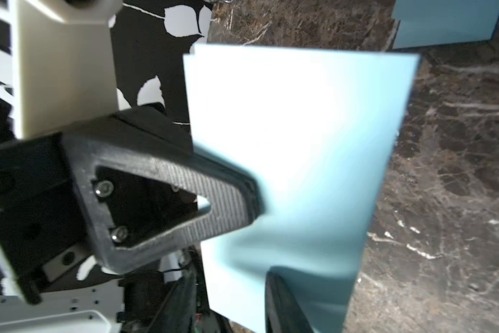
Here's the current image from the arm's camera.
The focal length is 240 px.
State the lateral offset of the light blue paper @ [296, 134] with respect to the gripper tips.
1.9 cm to the right

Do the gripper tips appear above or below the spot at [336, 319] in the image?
above

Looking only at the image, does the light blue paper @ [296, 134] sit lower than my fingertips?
no

